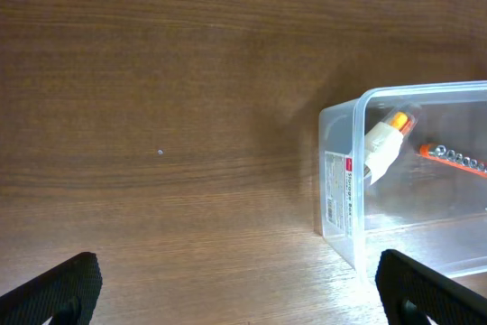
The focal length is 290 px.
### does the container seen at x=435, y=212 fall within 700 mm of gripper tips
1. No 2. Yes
2. Yes

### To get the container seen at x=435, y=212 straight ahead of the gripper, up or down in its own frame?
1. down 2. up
1. down

